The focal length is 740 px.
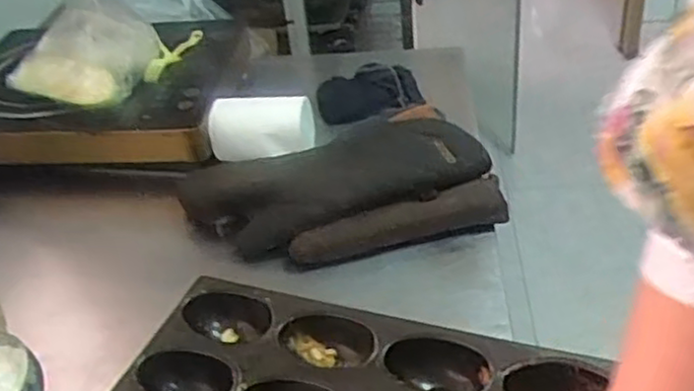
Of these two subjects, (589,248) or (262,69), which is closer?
(262,69)

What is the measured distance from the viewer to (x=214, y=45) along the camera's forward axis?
0.926 meters

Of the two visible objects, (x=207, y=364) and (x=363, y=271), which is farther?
(x=363, y=271)

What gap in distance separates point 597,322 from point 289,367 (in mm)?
1190

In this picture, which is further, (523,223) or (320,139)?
(523,223)

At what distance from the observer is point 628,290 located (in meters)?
1.675

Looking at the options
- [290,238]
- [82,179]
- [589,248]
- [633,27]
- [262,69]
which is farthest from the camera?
[633,27]

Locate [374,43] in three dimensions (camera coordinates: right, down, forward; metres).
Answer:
(0.056, -0.313, 1.520)

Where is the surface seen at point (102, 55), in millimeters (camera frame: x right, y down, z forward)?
(-265, -151, 797)

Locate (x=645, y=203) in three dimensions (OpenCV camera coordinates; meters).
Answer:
(0.138, 0.004, 0.341)

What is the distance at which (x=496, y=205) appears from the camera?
2.547 ft

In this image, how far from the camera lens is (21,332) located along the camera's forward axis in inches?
26.70

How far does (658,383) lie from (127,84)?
2.063 feet

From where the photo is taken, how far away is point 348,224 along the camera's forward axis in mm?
760

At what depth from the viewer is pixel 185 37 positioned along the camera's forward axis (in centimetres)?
89.5

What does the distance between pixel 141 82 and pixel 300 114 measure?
0.184 metres

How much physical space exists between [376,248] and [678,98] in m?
0.476

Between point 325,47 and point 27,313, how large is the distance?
0.879m

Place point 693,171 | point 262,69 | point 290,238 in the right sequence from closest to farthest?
point 693,171 → point 290,238 → point 262,69

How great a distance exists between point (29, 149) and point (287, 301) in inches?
14.12

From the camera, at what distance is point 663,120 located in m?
0.323

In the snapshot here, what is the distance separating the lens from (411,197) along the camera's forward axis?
0.781m

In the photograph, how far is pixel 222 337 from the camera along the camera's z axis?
683 millimetres
